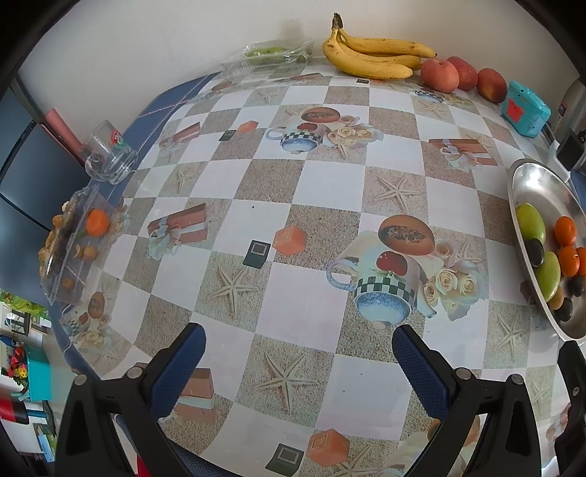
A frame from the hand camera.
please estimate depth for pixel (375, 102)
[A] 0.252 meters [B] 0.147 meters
A
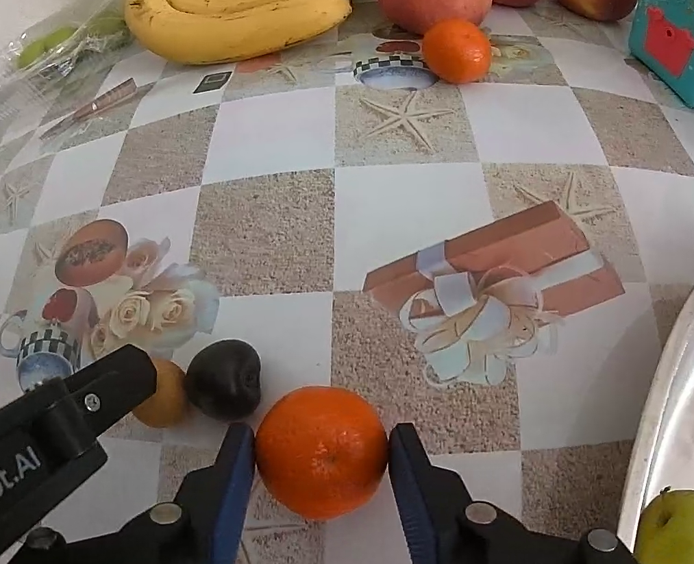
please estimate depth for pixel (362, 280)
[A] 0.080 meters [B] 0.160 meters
B
